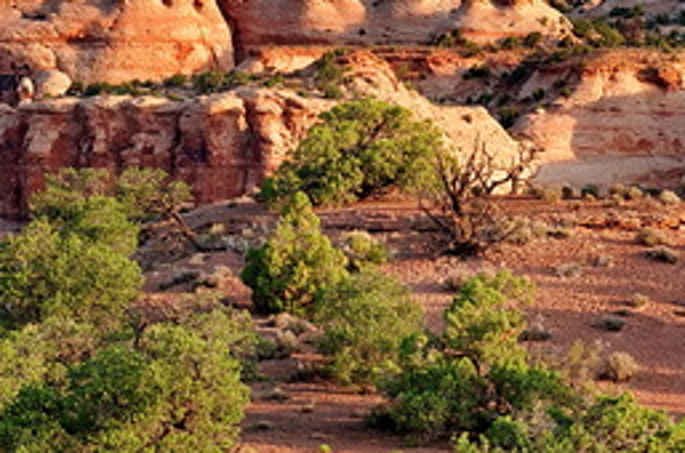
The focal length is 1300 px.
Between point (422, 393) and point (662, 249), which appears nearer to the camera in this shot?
point (422, 393)

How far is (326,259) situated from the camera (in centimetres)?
2905

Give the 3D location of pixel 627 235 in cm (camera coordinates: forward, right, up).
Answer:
(3335, 729, -24)

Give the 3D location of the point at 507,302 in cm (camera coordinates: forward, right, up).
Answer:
(2732, 347, -160)

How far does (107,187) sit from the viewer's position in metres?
47.6

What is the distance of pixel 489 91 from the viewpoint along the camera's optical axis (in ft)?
186

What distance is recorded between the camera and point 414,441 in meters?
20.7

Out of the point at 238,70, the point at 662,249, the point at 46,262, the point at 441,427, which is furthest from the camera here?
the point at 238,70

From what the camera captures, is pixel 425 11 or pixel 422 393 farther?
pixel 425 11

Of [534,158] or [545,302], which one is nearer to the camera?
[545,302]

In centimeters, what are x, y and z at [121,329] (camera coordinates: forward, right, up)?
(2384, -408, -189)

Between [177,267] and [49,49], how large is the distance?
109ft

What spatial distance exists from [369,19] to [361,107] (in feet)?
87.6

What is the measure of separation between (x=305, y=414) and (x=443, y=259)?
32.9ft

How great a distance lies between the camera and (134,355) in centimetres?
1555

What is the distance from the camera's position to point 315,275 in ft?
94.5

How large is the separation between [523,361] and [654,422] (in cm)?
576

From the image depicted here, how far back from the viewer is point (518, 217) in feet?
115

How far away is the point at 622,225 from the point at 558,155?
14837 millimetres

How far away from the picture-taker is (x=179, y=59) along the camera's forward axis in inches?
2525

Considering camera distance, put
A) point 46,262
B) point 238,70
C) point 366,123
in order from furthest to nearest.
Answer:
point 238,70, point 366,123, point 46,262

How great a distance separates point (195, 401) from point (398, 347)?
8.86m

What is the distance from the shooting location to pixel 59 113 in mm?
52977
